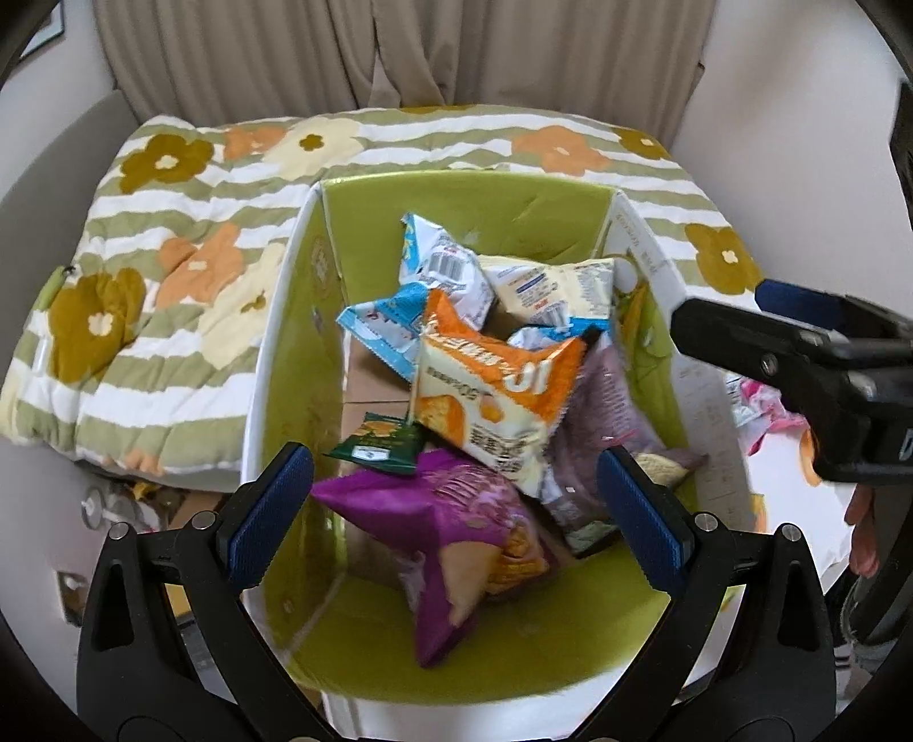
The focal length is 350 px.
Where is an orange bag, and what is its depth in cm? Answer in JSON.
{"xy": [503, 393], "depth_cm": 17.4}
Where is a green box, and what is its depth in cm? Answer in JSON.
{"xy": [320, 399], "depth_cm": 21.4}
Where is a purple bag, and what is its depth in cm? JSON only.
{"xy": [450, 537], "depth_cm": 13.8}
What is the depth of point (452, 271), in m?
0.233
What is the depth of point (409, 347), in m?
0.223
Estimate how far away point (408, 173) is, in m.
0.230
